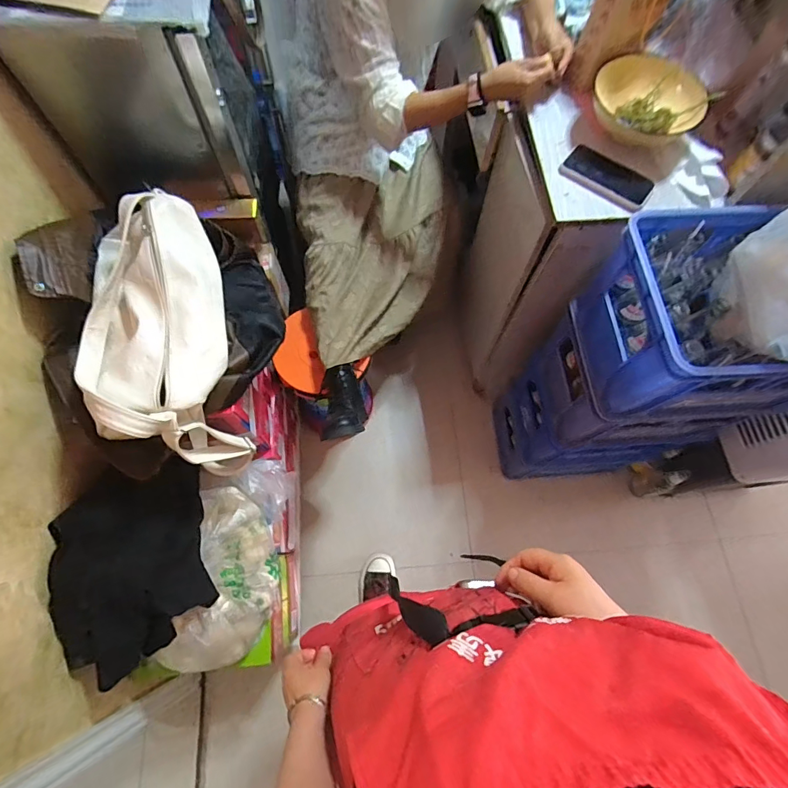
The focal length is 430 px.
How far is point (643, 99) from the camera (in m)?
0.751
